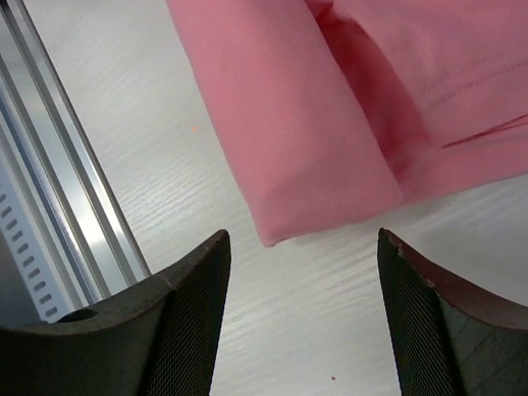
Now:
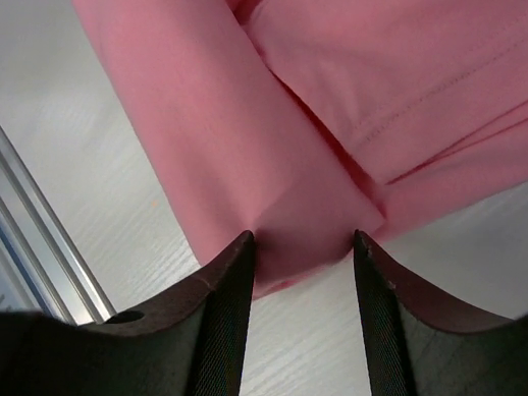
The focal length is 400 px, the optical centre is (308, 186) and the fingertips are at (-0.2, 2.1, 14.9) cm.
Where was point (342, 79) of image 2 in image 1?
[426, 43]
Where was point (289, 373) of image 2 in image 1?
[303, 307]
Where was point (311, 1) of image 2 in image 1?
out of view
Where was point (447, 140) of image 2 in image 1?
[510, 115]
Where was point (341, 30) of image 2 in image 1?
out of view
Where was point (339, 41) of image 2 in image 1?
[430, 6]
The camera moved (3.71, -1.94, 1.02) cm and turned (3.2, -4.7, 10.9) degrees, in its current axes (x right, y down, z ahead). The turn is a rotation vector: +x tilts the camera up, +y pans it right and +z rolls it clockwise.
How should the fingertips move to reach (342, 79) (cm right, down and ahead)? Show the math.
Match in image 1: (426, 43)
Lens distortion: small
With the camera's turn undone = (426, 43) rotated by (-3.2, 4.7, -10.9) degrees = (432, 42)
Disparity in x = 432 − 342 = 90 px
Pixels from centre = 432 − 308 = 124 px
Depth = (focal length × move right − pixels from centre × move ahead) ÷ disparity = (400 × 3.71 − 124 × 1.02) ÷ 90 = (1484 − 126.48) ÷ 90 = 1357.52 ÷ 90 = 15.1 cm
Right of the camera = (x − centre x) × depth ÷ focal length = (342 − 308) × 15.1 ÷ 400 = 1.3 cm
Down from the camera = (y − centre y) × depth ÷ focal length = (79 − 186) × 15.1 ÷ 400 = -4.0 cm
From the fingertips = (right, down, depth) − fingertips = (1.3, -4.0, 15.1) − (-0.2, 2.1, 14.9) = (1.5, -6.1, 0.2) cm
Is that point where the fingertips would close? no
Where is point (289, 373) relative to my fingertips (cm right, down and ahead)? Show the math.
Match in image 1: (303, 307)
Lens distortion: small
With the camera's turn undone = (303, 307) rotated by (-3.2, 4.7, -10.9) degrees = (362, 328)
Disparity in x = 362 − 289 = 73 px
Pixels from centre = 362 − 308 = 54 px
Depth = (focal length × move right − pixels from centre × move ahead) ÷ disparity = (400 × 3.71 − 54 × 1.02) ÷ 73 = (1484 − 55.08) ÷ 73 = 1428.92 ÷ 73 = 19.6 cm
Right of the camera = (x − centre x) × depth ÷ focal length = (289 − 308) × 19.6 ÷ 400 = -0.9 cm
Down from the camera = (y − centre y) × depth ÷ focal length = (373 − 186) × 19.6 ÷ 400 = 9.2 cm
From the fingertips = (right, down, depth) − fingertips = (-0.9, 9.2, 19.6) − (-0.2, 2.1, 14.9) = (-0.7, 7.1, 4.7) cm
Is that point where the fingertips would close? no
